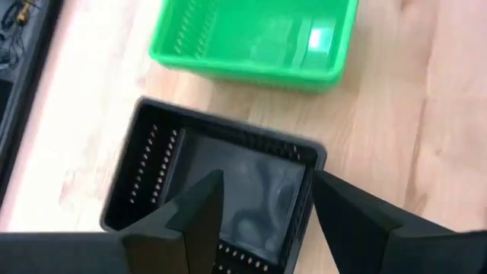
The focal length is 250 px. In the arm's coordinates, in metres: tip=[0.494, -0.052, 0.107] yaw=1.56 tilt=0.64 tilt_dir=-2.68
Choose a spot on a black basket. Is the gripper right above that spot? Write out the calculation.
Black basket: pixel (185, 143)
Spot straight below the gripper: (299, 186)
Gap right in the picture ≈ -0.113 m
Gap up in the picture ≈ 0.046 m
Picture right, in the arm's axes = (cos(yaw), sin(yaw)) = (cos(1.56), sin(1.56)) = (0.011, 1.000)
Picture up, in the arm's axes = (-sin(yaw), cos(yaw)) = (-1.000, 0.011)
Move = gap right × picture right + gap up × picture up = -0.113 × (0.011, 1.000) + 0.046 × (-1.000, 0.011) = (-0.047, -0.112) m
Target = tip + move = (0.494, -0.052) + (-0.047, -0.112) = (0.447, -0.164) m
Length of the move = √((-0.047)² + (-0.112)²) = 0.121 m
Lined up (within 0.02 m)? 0.121 ≥ 0.02, so no
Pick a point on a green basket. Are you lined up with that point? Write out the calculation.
Green basket: pixel (272, 42)
Spot straight below the gripper: (299, 186)
Gap right in the picture ≈ -0.019 m
Gap up in the picture ≈ 0.142 m
Picture right, in the arm's axes = (cos(yaw), sin(yaw)) = (cos(1.56), sin(1.56)) = (0.011, 1.000)
Picture up, in the arm's axes = (-sin(yaw), cos(yaw)) = (-1.000, 0.011)
Move = gap right × picture right + gap up × picture up = -0.019 × (0.011, 1.000) + 0.142 × (-1.000, 0.011) = (-0.142, -0.017) m
Target = tip + move = (0.494, -0.052) + (-0.142, -0.017) = (0.352, -0.069) m
Length of the move = √((-0.142)² + (-0.017)²) = 0.143 m
Lined up (within 0.02 m)? 0.143 ≥ 0.02, so no
